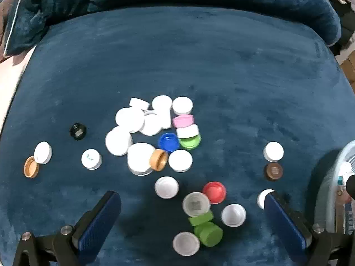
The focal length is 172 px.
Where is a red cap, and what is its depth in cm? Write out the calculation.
Pixel: (214, 192)
Edges: (208, 182), (222, 201)
Apparent size = sqrt((222 - 208)^2 + (201 - 182)^2) = 24 px
Physical size: about 3.1 cm
Depth = focal length * physical size / apparent size = 172 * 3.1 / 24 = 22.2 cm
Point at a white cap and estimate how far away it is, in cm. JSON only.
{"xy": [273, 151], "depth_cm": 24.4}
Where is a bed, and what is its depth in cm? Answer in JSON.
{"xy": [222, 63], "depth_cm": 30.4}
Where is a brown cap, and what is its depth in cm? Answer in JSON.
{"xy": [273, 171], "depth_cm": 23.2}
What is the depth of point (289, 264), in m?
0.188
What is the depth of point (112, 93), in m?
0.263
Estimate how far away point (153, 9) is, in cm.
36.2
